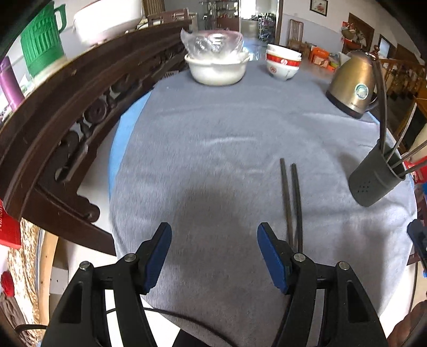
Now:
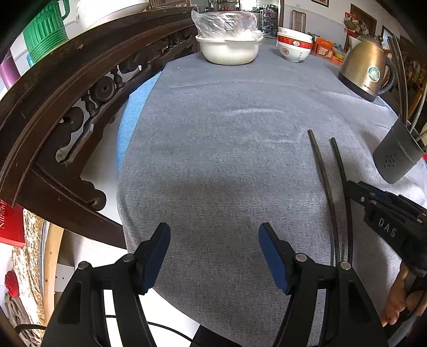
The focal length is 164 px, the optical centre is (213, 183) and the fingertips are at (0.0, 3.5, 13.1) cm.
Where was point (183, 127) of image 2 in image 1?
[165, 156]
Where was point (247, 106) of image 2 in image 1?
[225, 135]
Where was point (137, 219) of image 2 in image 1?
[125, 238]
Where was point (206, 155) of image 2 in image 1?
[182, 184]
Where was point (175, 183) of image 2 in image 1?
[155, 209]
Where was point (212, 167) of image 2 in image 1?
[186, 196]
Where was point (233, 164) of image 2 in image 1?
[204, 193]
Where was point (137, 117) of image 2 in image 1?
[126, 142]
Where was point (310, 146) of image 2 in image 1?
[279, 174]
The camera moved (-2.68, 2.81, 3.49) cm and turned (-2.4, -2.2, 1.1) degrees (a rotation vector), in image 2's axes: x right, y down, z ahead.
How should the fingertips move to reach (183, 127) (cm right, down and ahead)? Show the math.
Same point in image 1: (165, 156)
Lens distortion: too large to triangulate
Depth by eye ≈ 22.9 cm
Right of the camera ≈ -4.4 cm
Down from the camera ≈ -8.2 cm
From the fingertips = (right, down, depth) - fingertips = (-4.4, -8.2, 22.9) - (0.0, 3.5, 13.1) = (-4.4, -11.7, 9.8) cm
Is that point where the fingertips would close? no
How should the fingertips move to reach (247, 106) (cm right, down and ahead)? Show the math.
Same point in image 1: (225, 135)
Lens distortion: too large to triangulate
Depth by eye ≈ 24.7 cm
Right of the camera ≈ 5.7 cm
Down from the camera ≈ -12.6 cm
From the fingertips = (right, down, depth) - fingertips = (5.7, -12.6, 24.7) - (0.0, 3.5, 13.1) = (5.7, -16.1, 11.6) cm
Is that point where the fingertips would close? no
